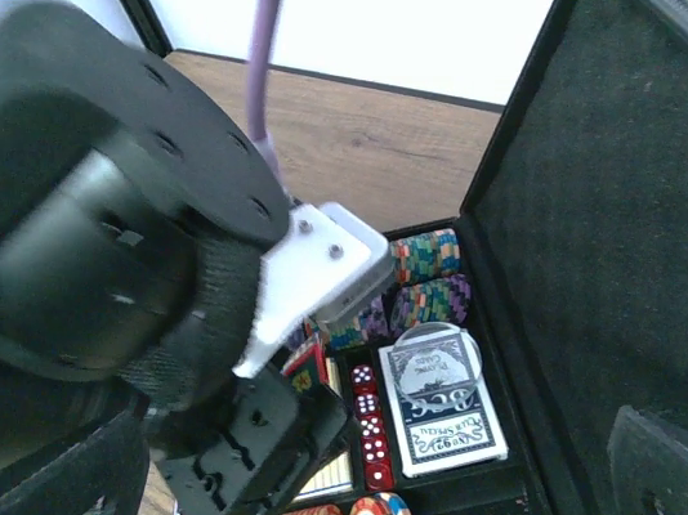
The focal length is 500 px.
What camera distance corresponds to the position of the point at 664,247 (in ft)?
0.727

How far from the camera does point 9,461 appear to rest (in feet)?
0.437

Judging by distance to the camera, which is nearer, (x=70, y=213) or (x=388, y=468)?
(x=70, y=213)

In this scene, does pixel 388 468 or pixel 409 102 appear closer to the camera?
pixel 388 468

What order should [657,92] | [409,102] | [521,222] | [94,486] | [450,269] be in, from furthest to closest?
1. [409,102]
2. [450,269]
3. [521,222]
4. [657,92]
5. [94,486]

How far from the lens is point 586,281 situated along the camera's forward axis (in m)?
0.274

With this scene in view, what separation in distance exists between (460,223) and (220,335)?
0.315 m

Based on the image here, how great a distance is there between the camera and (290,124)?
59.4 centimetres

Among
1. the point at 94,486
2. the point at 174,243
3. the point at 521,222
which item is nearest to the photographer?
the point at 94,486

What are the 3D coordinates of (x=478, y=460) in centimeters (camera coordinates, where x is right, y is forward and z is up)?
(8.3, 30.2, -12.4)

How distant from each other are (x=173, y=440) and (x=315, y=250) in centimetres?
8.6

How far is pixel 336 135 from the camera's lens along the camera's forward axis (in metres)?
0.564

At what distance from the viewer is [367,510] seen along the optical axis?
294 mm

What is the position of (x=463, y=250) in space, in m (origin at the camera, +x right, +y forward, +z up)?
(0.092, 0.384, 0.005)

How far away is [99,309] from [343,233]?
11.4 cm

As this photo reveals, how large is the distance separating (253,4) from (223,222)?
2.109 feet

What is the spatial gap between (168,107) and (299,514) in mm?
260

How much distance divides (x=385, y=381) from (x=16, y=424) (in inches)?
9.70

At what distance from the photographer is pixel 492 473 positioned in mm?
302

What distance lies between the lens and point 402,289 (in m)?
0.380

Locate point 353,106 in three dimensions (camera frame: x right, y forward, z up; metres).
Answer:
(0.012, 0.592, 0.178)

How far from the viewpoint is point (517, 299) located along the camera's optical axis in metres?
0.345
